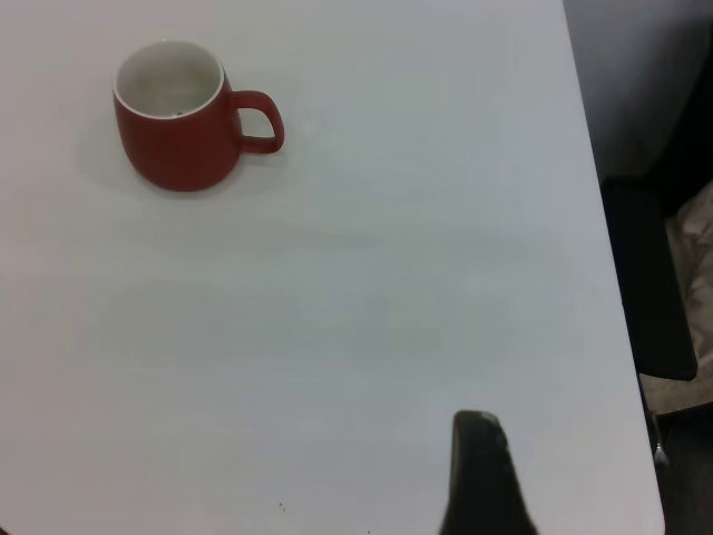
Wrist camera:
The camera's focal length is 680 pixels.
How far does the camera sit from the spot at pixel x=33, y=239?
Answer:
52.2 centimeters
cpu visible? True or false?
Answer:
false
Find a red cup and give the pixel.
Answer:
x=177, y=118
